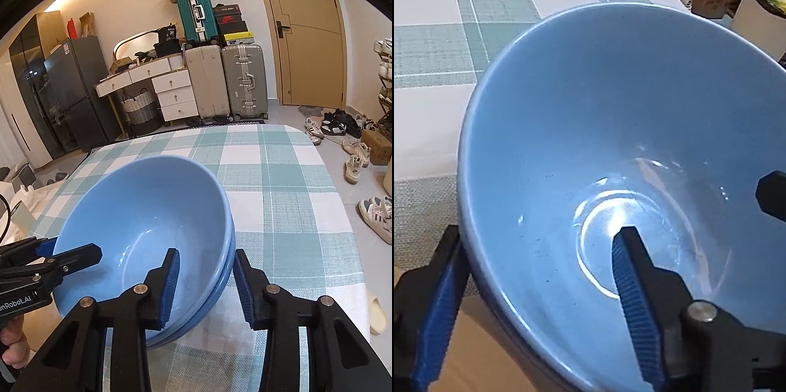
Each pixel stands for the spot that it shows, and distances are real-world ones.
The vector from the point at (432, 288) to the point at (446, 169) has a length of 18.4 centimeters.
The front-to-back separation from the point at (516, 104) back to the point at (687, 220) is 7.0 centimeters.
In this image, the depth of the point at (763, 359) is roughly 7.9 centimeters.
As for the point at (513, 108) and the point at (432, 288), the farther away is the point at (513, 108).
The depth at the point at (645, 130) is 21.9 centimeters.
